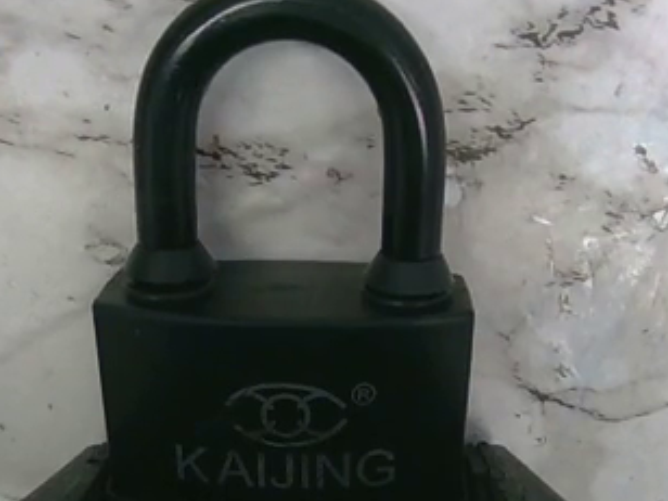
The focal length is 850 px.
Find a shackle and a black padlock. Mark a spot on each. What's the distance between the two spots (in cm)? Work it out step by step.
Shackle: pixel (274, 5), depth ≈ 10.5 cm
Black padlock: pixel (287, 395), depth ≈ 11.7 cm
Difference across the image ≈ 4.9 cm
Depth difference = 11.7 - 10.5 = 1.2 cm
Straight-line distance = √(difference across the image² + depth difference²) = √(4.9² + 1.2²) = 5.0 cm
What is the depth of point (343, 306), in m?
0.117
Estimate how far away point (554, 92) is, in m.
0.121
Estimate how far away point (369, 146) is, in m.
0.125
